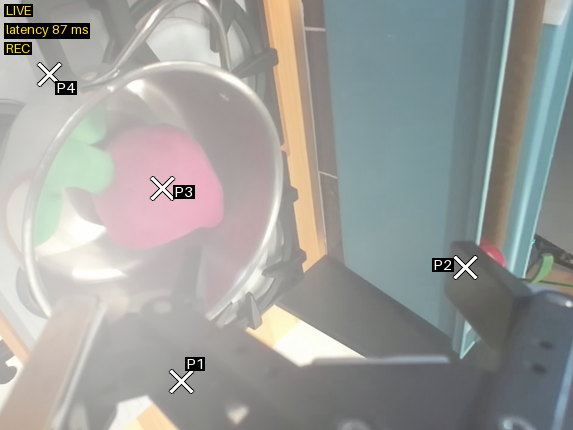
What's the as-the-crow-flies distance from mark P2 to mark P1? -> Approximately 9 centimetres.
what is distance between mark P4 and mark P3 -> Approximately 7 centimetres.
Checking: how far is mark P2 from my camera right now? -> Approximately 15 centimetres.
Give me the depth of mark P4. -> Approximately 21 centimetres.
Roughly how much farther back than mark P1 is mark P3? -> Approximately 12 centimetres.
